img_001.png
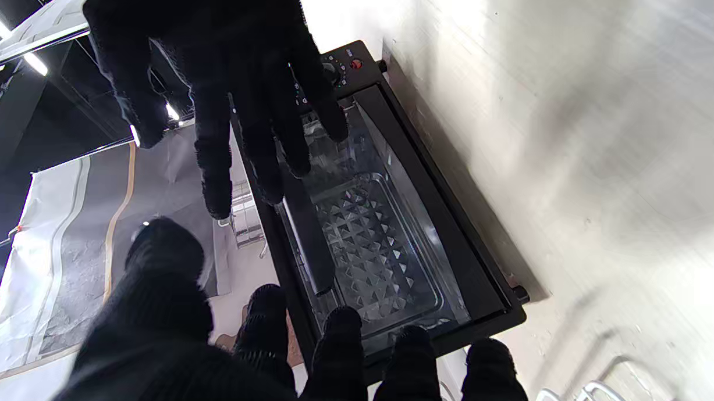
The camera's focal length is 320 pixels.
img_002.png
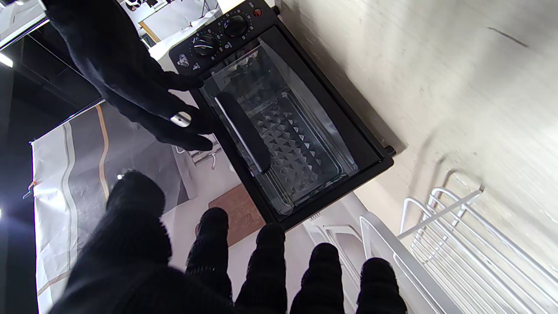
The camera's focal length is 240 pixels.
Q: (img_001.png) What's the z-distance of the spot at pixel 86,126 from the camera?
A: 125.1 in
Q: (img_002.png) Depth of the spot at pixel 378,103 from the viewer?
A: 12.4 in
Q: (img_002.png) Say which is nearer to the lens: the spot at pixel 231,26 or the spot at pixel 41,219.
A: The spot at pixel 231,26
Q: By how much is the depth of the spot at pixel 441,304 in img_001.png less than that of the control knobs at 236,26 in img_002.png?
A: 4.0 in
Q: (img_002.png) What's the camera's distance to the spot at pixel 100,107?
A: 43.3 in
